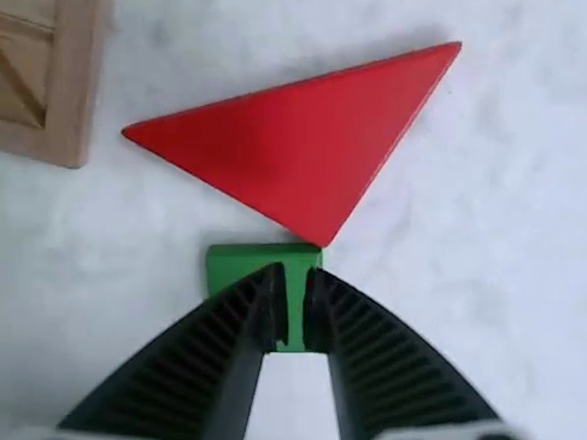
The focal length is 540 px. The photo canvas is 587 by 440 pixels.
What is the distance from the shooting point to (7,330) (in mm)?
187

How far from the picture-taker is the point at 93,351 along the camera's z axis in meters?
0.189

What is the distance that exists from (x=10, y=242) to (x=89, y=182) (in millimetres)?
34

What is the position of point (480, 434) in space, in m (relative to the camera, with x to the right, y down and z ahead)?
(0.027, 0.031, 0.078)

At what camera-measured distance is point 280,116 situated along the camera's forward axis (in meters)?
0.151

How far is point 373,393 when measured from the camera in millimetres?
91

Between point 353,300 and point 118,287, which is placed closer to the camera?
point 353,300

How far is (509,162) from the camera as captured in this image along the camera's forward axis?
15.7 centimetres

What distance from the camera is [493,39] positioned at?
0.144 m

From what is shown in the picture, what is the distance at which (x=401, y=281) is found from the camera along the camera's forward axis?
17.4 cm

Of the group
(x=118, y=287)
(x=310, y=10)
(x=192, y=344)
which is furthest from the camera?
(x=118, y=287)

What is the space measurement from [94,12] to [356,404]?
0.120 m

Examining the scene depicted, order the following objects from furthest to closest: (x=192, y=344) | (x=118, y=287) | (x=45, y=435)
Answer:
(x=118, y=287) → (x=192, y=344) → (x=45, y=435)

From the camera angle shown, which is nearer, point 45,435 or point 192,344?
point 45,435

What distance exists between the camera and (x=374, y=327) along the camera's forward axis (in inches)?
4.29

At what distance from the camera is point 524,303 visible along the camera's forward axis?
175 millimetres

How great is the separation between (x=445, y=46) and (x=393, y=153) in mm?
33

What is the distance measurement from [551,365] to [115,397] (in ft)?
0.493

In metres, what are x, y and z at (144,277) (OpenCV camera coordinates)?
(-0.048, 0.019, 0.178)

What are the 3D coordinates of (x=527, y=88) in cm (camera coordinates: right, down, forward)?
(6.5, -3.7, 14.9)

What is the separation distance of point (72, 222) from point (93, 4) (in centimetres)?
6.5

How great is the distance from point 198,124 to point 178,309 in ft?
0.210

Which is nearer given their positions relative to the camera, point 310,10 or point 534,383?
point 310,10
